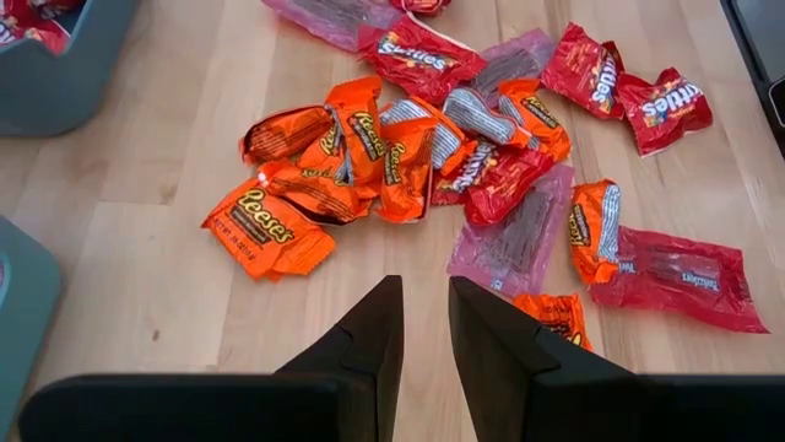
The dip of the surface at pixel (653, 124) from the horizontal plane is 21 degrees.
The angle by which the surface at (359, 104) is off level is 10 degrees.
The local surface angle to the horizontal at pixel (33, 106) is 82 degrees.
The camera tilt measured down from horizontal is 67 degrees.
